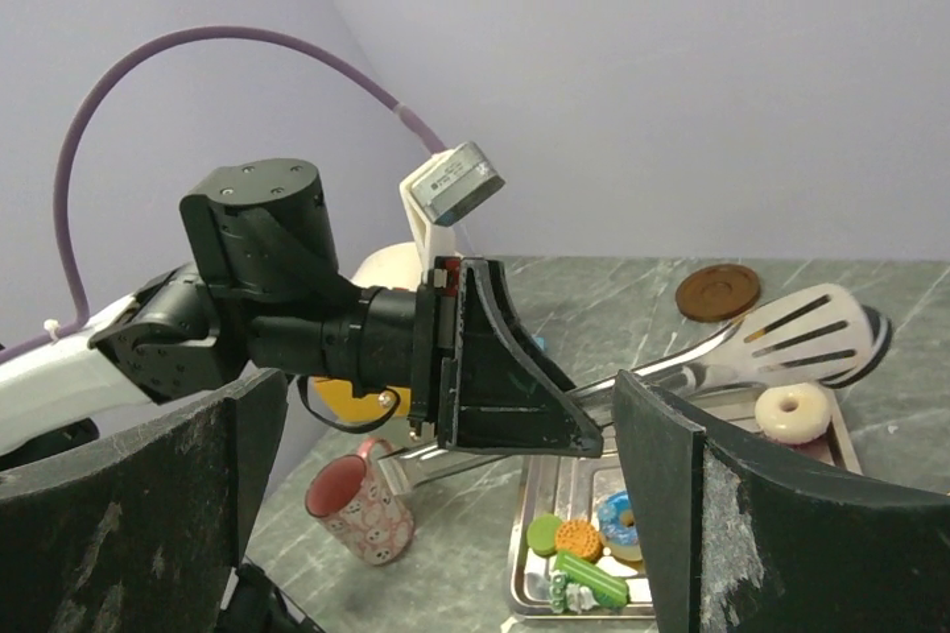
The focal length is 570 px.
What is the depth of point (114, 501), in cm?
7.9
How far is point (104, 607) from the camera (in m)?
0.077
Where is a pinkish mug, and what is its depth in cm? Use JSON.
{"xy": [352, 501], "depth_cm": 65.3}
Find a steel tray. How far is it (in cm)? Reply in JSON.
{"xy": [565, 482], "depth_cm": 67.7}
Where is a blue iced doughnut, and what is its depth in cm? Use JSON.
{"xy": [612, 511], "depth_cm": 57.8}
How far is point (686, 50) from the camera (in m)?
0.692
